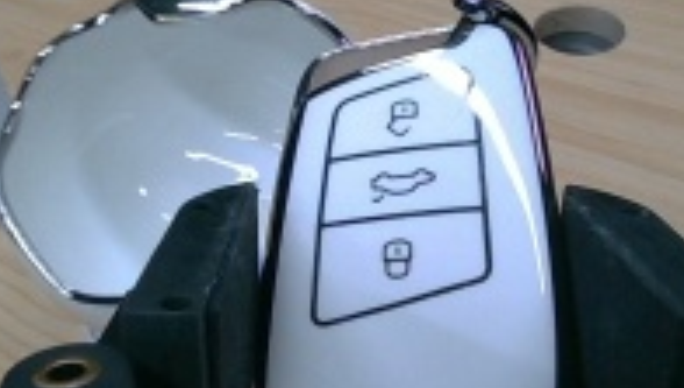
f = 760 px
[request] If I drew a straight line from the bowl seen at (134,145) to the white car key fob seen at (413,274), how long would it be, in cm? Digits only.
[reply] 23.2
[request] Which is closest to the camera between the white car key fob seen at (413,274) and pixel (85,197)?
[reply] white car key fob seen at (413,274)
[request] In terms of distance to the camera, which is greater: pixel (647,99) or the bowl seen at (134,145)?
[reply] pixel (647,99)
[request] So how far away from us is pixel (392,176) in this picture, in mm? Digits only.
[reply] 110
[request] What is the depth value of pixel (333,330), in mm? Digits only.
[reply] 96
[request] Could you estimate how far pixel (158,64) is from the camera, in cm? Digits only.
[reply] 30.2
